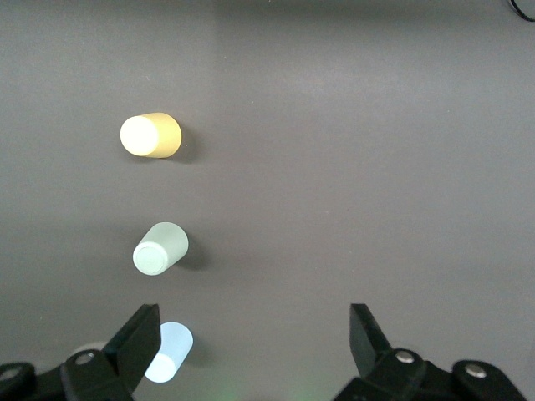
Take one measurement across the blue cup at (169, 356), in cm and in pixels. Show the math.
Physical size ≈ 10.5 cm
Opposite edges: (161, 382), (180, 324)
Size in the image = √((180 - 161)² + (382 - 324)²) = 61 px
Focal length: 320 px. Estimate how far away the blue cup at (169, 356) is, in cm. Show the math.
Depth = focal length · physical size / size in the image = 320 · 10.5 / 61 = 55.1 cm
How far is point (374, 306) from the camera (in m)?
0.612
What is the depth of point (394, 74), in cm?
52.3
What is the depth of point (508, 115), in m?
0.535
